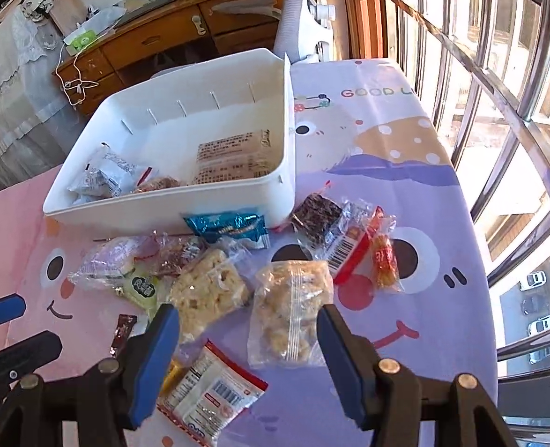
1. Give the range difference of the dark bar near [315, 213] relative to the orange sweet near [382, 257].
About 4.0 cm.
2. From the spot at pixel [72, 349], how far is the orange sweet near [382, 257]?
About 36.5 cm.
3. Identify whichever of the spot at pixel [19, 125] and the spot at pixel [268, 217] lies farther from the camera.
The spot at pixel [19, 125].
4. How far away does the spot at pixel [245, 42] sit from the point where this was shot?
About 97.7 cm.
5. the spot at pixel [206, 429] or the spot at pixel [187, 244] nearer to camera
The spot at pixel [206, 429].
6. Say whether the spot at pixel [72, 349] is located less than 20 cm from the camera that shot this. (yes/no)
No.
